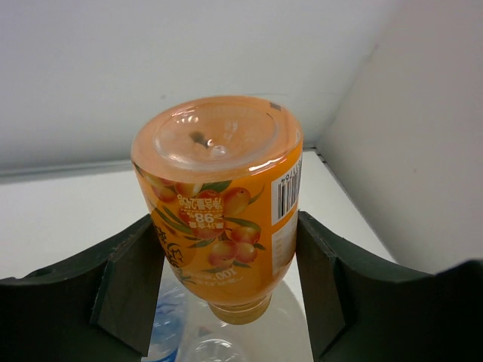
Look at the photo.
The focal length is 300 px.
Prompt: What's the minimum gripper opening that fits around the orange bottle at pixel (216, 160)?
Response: 2.2 inches

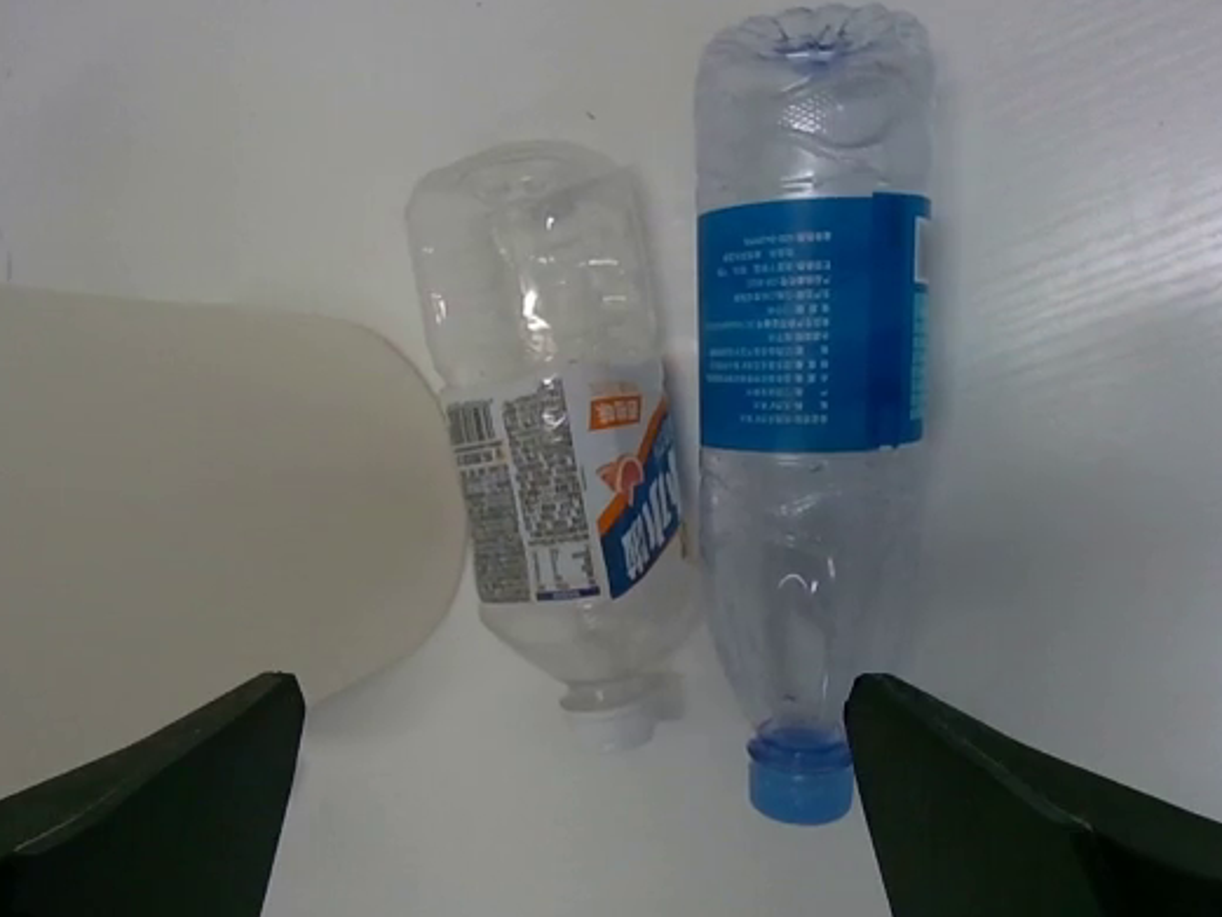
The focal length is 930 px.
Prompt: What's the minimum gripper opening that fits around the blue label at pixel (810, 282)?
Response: 2.3 inches

